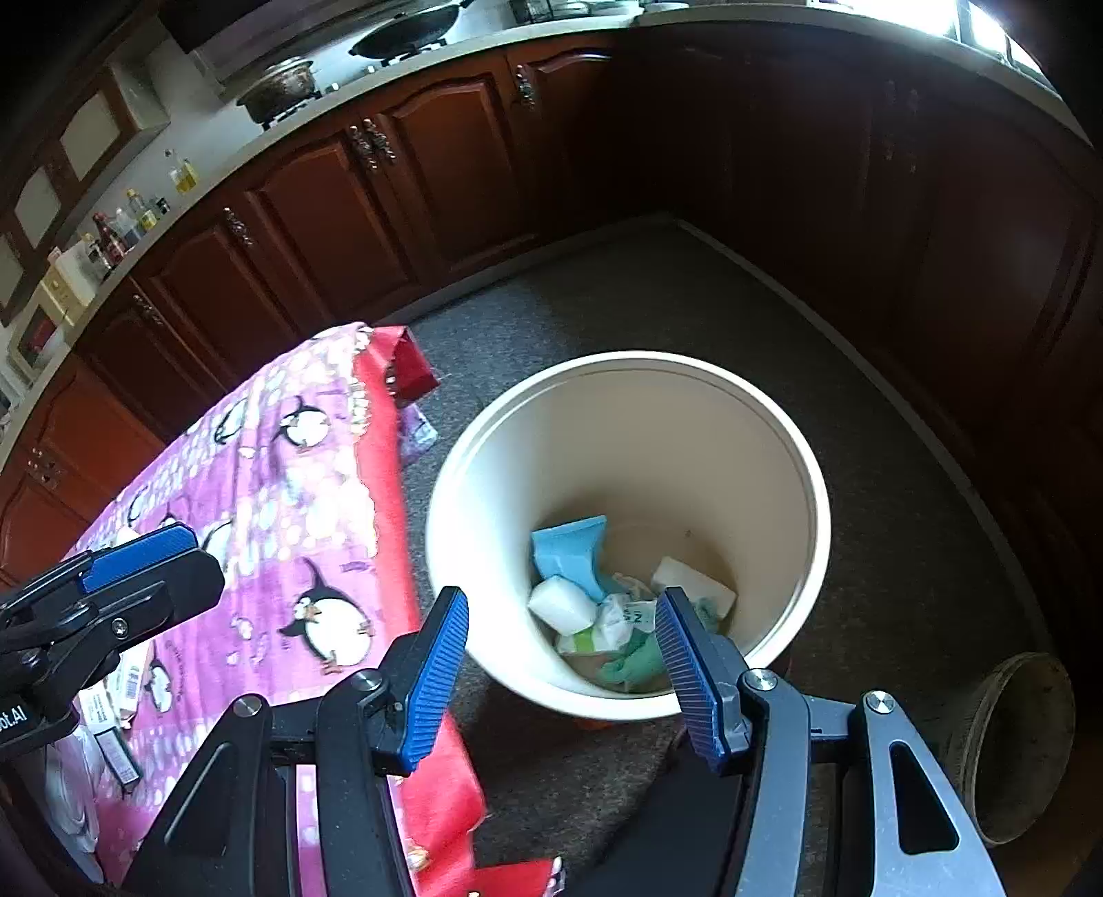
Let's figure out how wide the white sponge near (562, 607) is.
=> 7.1 cm.
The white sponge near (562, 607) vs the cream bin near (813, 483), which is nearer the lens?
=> The cream bin.
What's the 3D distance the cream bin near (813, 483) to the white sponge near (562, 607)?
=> 27.3 cm.
